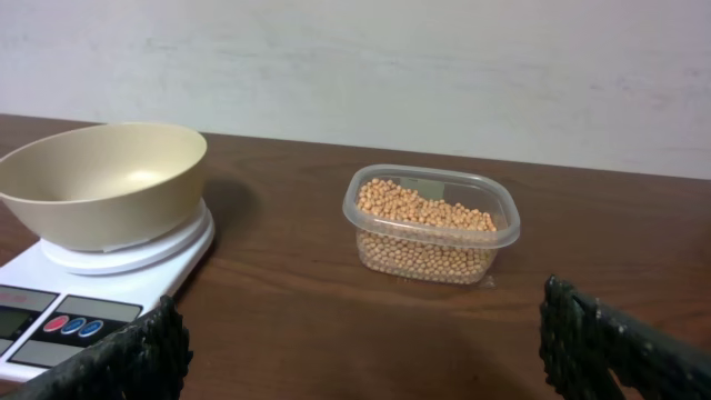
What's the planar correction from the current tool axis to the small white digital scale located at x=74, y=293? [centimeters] left: 22.3 / down: 11.8
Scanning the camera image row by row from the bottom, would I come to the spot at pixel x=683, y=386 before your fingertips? yes
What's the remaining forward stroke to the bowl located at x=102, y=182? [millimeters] 279
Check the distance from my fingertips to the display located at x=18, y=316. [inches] 12.2
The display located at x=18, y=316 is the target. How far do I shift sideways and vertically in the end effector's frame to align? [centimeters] left: 25.2 / down: 12.1
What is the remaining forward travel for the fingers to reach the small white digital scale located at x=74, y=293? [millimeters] 155
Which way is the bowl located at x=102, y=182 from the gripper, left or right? left
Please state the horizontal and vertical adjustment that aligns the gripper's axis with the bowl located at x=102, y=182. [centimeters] left: 26.7 / down: 7.2
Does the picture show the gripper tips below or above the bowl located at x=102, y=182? below
